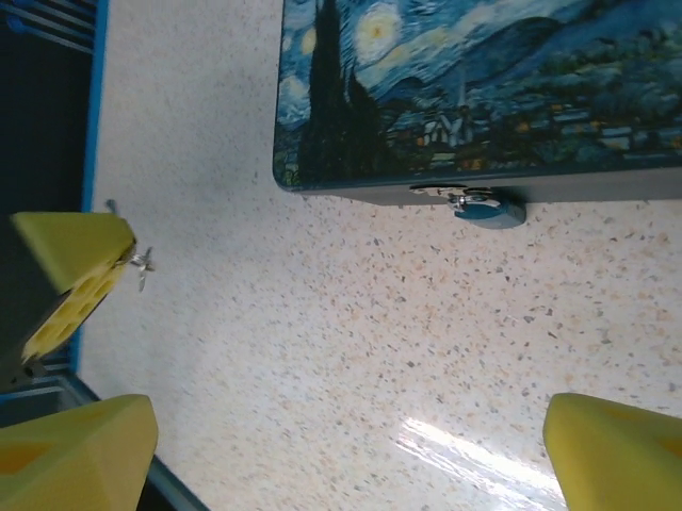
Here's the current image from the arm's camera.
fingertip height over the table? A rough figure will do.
roughly 13cm
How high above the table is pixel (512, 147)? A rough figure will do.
roughly 7cm
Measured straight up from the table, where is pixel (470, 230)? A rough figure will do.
roughly 0cm
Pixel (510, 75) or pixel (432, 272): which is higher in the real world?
pixel (510, 75)
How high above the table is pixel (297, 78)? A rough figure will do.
roughly 7cm
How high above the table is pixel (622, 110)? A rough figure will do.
roughly 7cm
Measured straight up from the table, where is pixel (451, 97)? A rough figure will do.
roughly 7cm
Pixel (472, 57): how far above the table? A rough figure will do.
roughly 7cm
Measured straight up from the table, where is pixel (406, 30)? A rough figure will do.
roughly 7cm
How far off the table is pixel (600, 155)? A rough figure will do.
roughly 7cm
